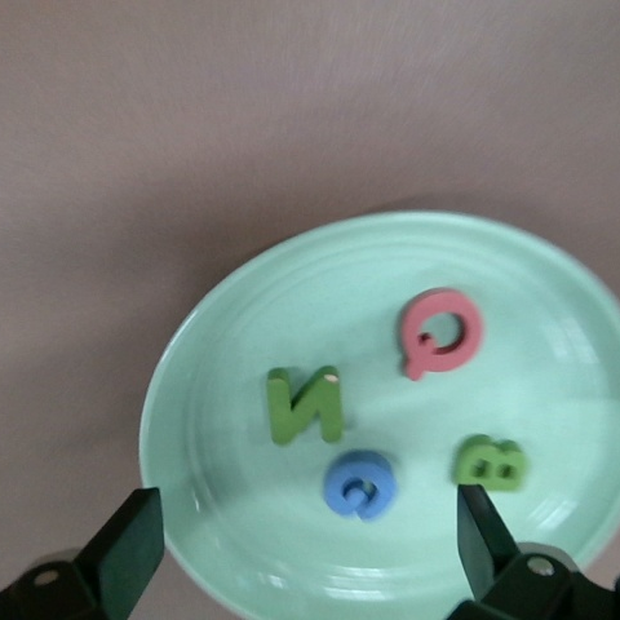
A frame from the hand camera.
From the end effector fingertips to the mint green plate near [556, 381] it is 4.4 in.
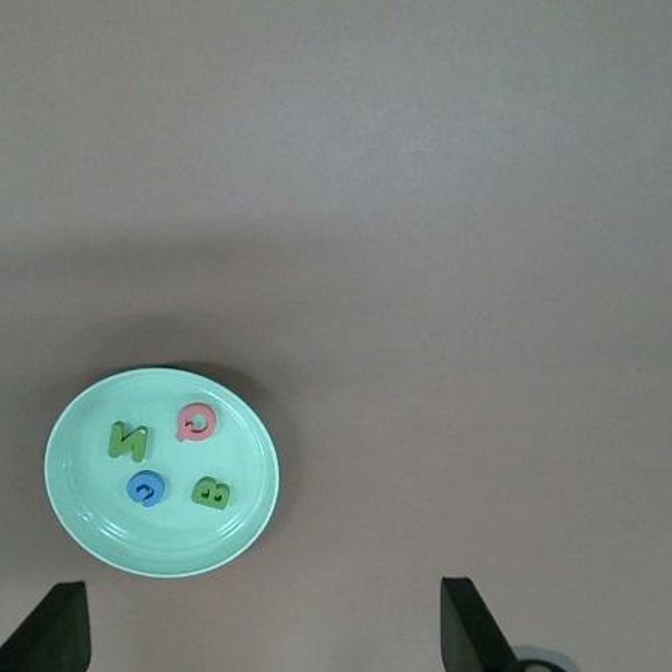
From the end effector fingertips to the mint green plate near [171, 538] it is 16.1 in.
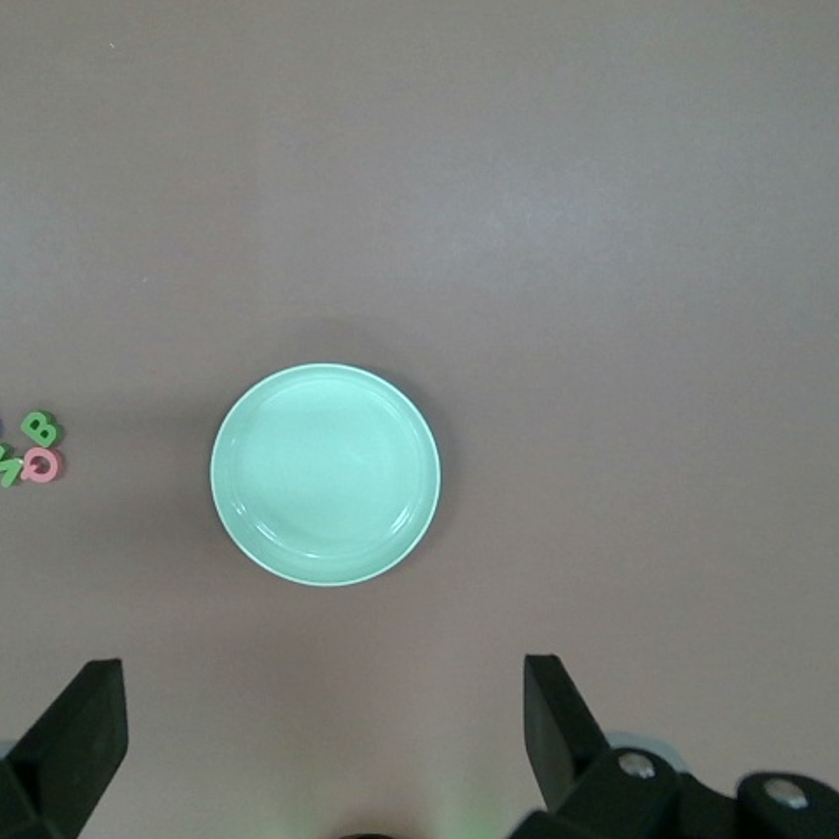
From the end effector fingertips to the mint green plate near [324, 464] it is 17.3 in.
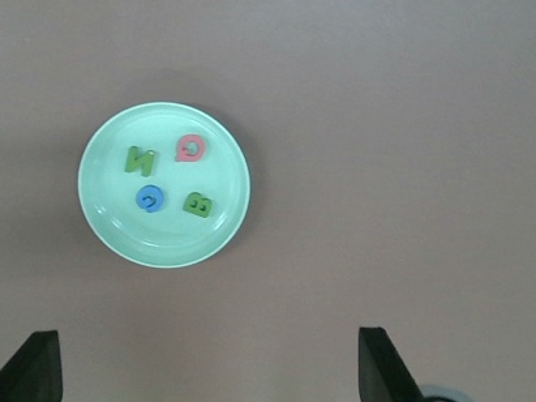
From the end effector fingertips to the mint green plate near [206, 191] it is 17.4 in.
